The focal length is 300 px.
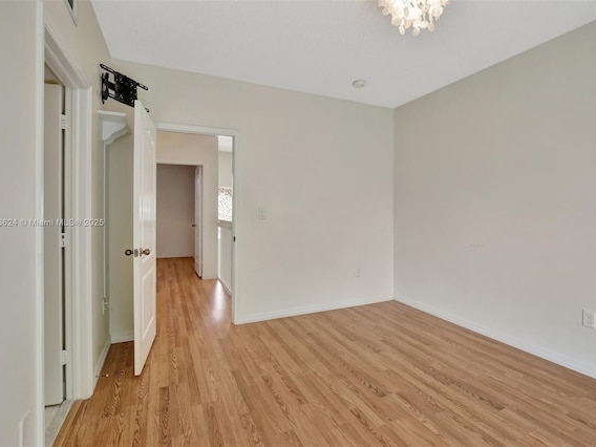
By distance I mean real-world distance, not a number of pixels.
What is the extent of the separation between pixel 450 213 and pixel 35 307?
3418 millimetres

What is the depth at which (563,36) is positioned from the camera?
2298mm

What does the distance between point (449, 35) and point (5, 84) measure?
2673 millimetres

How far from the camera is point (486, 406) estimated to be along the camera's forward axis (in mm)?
1850

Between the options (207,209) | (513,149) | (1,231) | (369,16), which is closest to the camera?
(1,231)

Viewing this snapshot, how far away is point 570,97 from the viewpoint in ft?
7.49

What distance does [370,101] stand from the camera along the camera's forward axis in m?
3.75

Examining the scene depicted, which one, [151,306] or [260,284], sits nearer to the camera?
[151,306]

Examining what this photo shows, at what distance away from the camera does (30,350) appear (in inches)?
48.5

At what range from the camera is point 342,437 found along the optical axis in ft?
5.28

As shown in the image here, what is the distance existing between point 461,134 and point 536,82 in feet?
2.48

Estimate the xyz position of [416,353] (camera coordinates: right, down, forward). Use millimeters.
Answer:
(1007, 1102, 2568)

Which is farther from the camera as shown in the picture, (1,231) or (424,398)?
(424,398)

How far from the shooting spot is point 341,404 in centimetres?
188

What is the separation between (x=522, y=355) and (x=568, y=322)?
442mm

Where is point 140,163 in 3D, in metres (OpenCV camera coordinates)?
(-1.13, -0.43, 2.20)

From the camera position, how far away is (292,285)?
350cm

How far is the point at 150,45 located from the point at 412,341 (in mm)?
3423

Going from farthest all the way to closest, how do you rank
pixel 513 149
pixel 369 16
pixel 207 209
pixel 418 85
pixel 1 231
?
1. pixel 207 209
2. pixel 418 85
3. pixel 513 149
4. pixel 369 16
5. pixel 1 231

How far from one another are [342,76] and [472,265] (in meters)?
2.32

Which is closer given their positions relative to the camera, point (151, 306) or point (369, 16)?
point (369, 16)

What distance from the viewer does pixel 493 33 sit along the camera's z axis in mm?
2275

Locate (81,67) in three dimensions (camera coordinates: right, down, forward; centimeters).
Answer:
(-127, -92, 182)
